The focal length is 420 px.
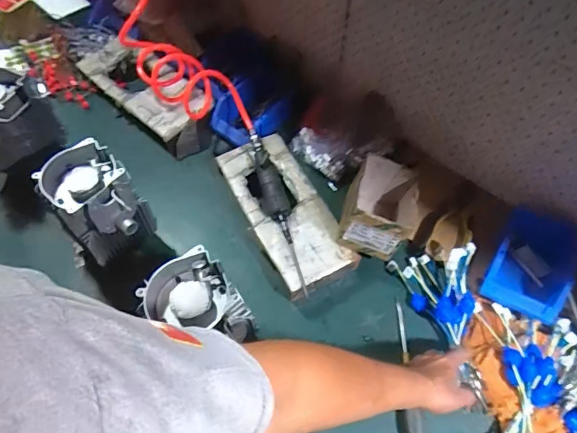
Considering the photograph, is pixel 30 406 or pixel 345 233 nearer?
pixel 30 406

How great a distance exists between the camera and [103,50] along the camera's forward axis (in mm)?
1003

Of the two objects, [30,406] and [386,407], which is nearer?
[30,406]

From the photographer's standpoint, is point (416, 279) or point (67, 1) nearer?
point (416, 279)

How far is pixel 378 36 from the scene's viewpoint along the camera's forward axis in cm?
79.6

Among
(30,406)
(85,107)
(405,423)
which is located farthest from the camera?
(85,107)

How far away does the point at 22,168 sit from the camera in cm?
82.2

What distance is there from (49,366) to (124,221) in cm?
52.3

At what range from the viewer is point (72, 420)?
14.4 centimetres

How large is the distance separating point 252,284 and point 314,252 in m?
0.132

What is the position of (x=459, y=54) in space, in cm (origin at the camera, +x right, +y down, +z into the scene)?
(28.3, -26.9, 70.1)

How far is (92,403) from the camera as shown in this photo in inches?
5.96

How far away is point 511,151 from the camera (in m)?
0.767

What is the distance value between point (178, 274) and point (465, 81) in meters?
0.574

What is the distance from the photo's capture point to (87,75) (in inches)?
39.78

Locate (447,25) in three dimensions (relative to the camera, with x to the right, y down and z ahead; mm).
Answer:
(259, -312, 690)

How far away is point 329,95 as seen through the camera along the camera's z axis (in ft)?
3.070

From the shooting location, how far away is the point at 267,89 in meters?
0.930

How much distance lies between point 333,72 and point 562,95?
44.1 centimetres

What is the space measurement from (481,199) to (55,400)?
80.8 cm

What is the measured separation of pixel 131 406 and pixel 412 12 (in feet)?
2.432

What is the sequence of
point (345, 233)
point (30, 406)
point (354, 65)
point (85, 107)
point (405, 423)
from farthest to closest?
point (85, 107)
point (354, 65)
point (345, 233)
point (405, 423)
point (30, 406)

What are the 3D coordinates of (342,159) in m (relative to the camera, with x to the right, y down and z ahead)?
(0.110, -0.117, 0.863)
